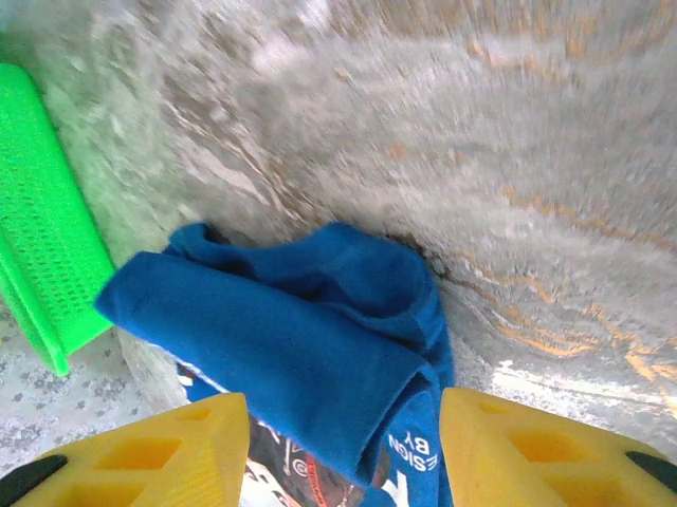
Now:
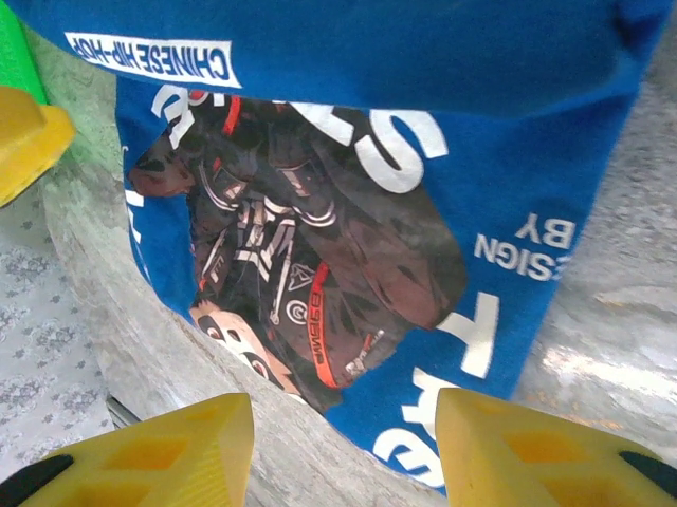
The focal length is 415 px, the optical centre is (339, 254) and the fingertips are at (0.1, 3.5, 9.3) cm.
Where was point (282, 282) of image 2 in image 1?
[288, 446]
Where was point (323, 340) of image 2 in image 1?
[319, 488]
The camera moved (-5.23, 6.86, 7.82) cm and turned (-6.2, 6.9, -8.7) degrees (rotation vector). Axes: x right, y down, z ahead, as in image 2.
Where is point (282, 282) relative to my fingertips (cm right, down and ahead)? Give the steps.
Match in image 1: (288, 446)
Lens distortion: small
With the camera's turn undone = (288, 446) rotated by (6.2, -6.9, 8.7) degrees = (215, 385)
Parallax in y = 385 - 282 = 103 px
Pixels from centre = 385 - 254 = 131 px
Depth = (focal length * move down - pixels from centre * move ahead) / parallax = (415 * 6.86 - 131 * 7.82) / 103 = (2846.9 - 1024.42) / 103 = 1822.48 / 103 = 17.7 cm
Right of the camera = (x - centre x) * depth / focal length = (282 - 339) * 17.7 / 415 = -2.4 cm
Down from the camera = (y - centre y) * depth / focal length = (282 - 254) * 17.7 / 415 = 1.2 cm
From the fingertips = (right, down, depth) - fingertips = (-2.4, 1.2, 17.7) - (0.1, 3.5, 9.3) = (-2.5, -2.3, 8.4) cm
Would closing now pinch that exact spot? no
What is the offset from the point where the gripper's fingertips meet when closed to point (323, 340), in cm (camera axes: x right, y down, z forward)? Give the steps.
Match in image 1: (319, 488)
Lens distortion: small
With the camera's turn undone = (319, 488) rotated by (6.2, -6.9, 8.7) degrees = (240, 427)
Parallax in y = 427 - 340 = 87 px
Pixels from centre = 427 - 254 = 173 px
Depth = (focal length * move down - pixels from centre * move ahead) / parallax = (415 * 6.86 - 173 * 7.82) / 87 = (2846.9 - 1352.86) / 87 = 1494.04 / 87 = 17.2 cm
Right of the camera = (x - centre x) * depth / focal length = (323 - 339) * 17.2 / 415 = -0.7 cm
Down from the camera = (y - centre y) * depth / focal length = (340 - 254) * 17.2 / 415 = 3.6 cm
From the fingertips = (right, down, depth) - fingertips = (-0.7, 3.6, 17.2) - (0.1, 3.5, 9.3) = (-0.8, 0.1, 7.9) cm
Would closing now pinch that exact spot? no
